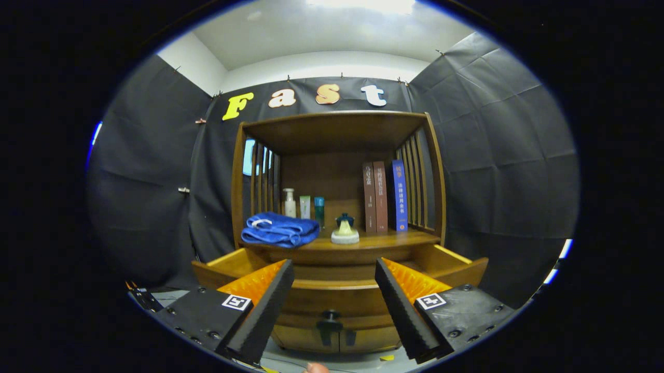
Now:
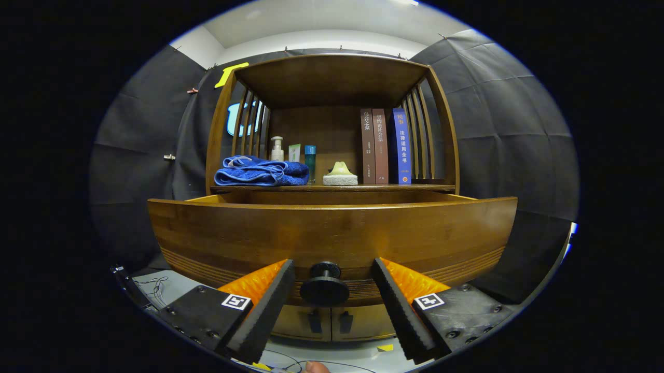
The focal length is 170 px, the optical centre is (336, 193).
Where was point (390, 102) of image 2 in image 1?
[390, 146]
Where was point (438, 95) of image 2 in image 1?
[432, 146]
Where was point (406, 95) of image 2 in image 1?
[405, 141]
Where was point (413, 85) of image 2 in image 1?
[411, 133]
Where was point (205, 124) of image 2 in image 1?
[217, 158]
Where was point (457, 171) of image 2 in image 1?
[443, 224]
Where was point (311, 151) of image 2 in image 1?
[320, 203]
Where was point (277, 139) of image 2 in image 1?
[289, 191]
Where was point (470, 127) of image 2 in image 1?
[468, 158]
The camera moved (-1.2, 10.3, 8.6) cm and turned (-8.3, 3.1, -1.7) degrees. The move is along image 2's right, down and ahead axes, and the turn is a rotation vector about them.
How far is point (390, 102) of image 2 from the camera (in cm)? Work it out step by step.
In image 1: (390, 146)
Lens distortion: too large to triangulate
Estimated depth ≈ 55.3 cm
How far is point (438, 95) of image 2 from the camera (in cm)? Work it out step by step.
In image 1: (432, 146)
Lens distortion: too large to triangulate
Estimated depth ≈ 29.2 cm
